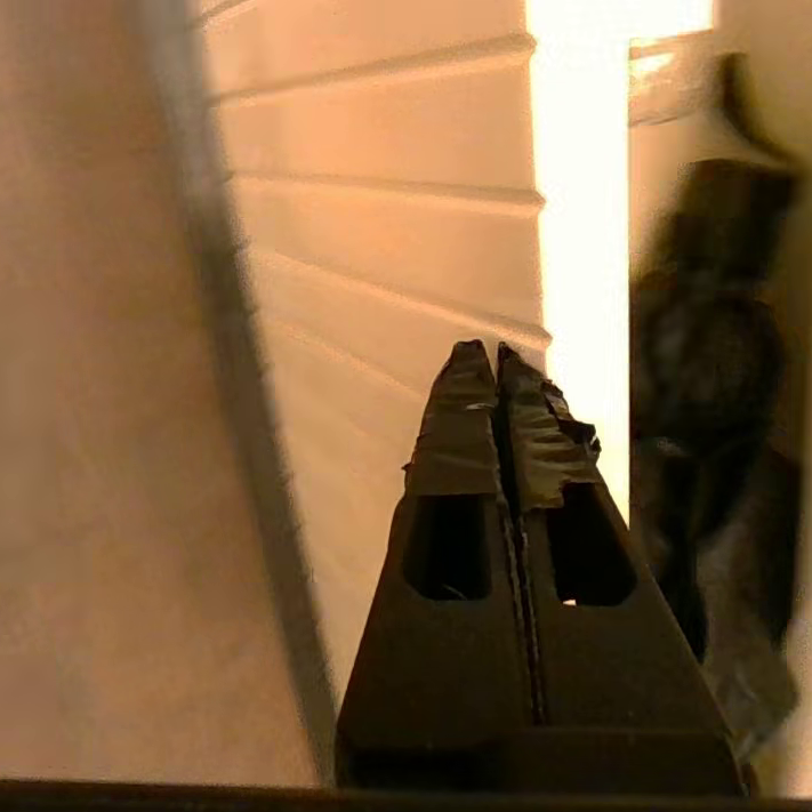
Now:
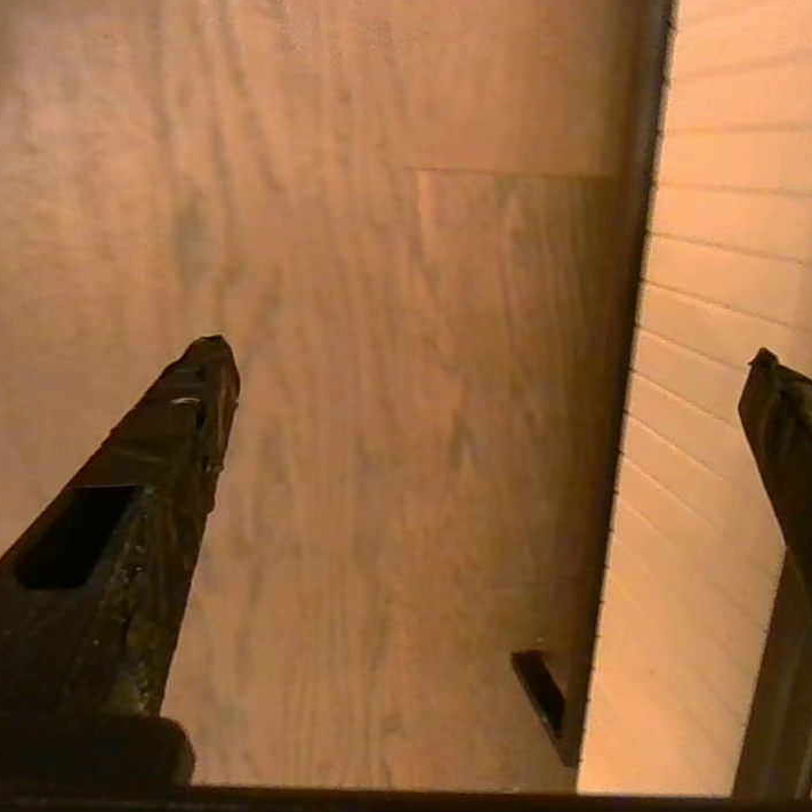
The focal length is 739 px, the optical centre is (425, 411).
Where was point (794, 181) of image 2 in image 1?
[314, 166]
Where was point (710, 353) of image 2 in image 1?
[314, 301]
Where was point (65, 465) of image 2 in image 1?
out of view
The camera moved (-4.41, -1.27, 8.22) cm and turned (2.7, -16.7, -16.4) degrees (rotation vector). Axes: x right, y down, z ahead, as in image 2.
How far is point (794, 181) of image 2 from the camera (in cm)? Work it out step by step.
Same point in image 1: (314, 166)
Lens distortion: small
Without the rotation = (314, 166) rotated by (-2.7, 16.7, 16.4) degrees = (597, 211)
Disparity in x = 597 - 794 = -197 px
Pixels from centre = 597 - 425 = 172 px
Depth = (focal length · move right - pixels from centre · move ahead) / disparity = (739 · (-4.41) - 172 · 8.22) / (-197) = (-3258.99 - 1413.84) / (-197) = -4672.83 / (-197) = 23.7 cm
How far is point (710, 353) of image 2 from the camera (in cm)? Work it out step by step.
Same point in image 1: (314, 301)
Lens distortion: small
Without the rotation = (314, 301) rotated by (-2.7, 16.7, 16.4) degrees = (559, 340)
Disparity in x = 559 - 710 = -151 px
Pixels from centre = 559 - 425 = 134 px
Depth = (focal length · move right - pixels from centre · move ahead) / disparity = (739 · (-4.41) - 134 · 8.22) / (-151) = (-3258.99 - 1101.48) / (-151) = -4360.47 / (-151) = 28.9 cm
